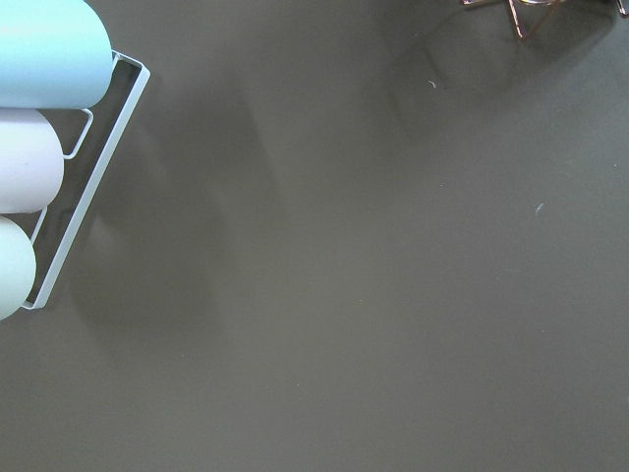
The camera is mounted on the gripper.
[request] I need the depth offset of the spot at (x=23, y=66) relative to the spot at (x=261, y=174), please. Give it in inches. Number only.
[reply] -5.0
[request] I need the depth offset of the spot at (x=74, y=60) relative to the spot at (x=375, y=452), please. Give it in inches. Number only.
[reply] -3.3
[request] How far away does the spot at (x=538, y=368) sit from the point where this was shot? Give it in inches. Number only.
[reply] 14.6
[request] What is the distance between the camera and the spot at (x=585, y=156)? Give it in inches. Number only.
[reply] 15.0
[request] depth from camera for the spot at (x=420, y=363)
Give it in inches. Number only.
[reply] 14.8
